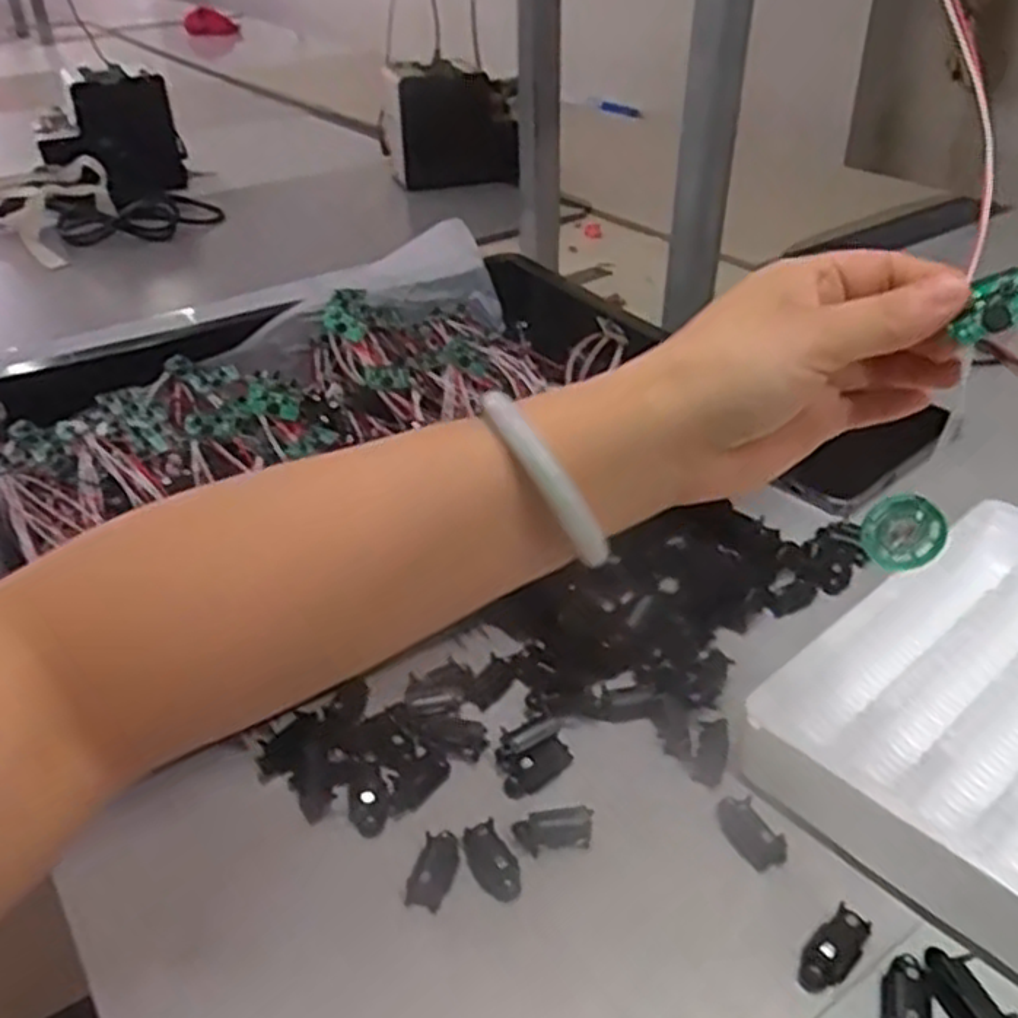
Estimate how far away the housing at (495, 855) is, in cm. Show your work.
Opposite edges: (473, 826), (512, 901)
True size ≈ 3.7 cm
Apparent size = √((512 − 473)² + (901 − 826)²) = 85 px
Focal length ≈ 920 px
Depth = focal length × true size / apparent size = 920 × 3.7 / 85 = 40.0 cm
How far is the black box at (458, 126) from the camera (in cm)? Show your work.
Opposite edges: (444, 60), (444, 189)
True size ≈ 17.9 cm
Apparent size = 189 − 60 = 129 px
Depth = focal length × true size / apparent size = 920 × 17.9 / 129 = 127.7 cm
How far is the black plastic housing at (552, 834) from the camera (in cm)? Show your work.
Opposite edges: (512, 833), (592, 820)
True size ≈ 3.6 cm
Apparent size = √((592 − 512)² + (833 − 820)²) = 81 px
Depth = focal length × true size / apparent size = 920 × 3.6 / 81 = 40.9 cm
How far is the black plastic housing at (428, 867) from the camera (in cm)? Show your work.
Opposite edges: (450, 832), (419, 906)
True size ≈ 3.5 cm
Apparent size = √((450 − 419)² + (906 − 832)²) = 80 px
Depth = focal length × true size / apparent size = 920 × 3.5 / 80 = 40.2 cm
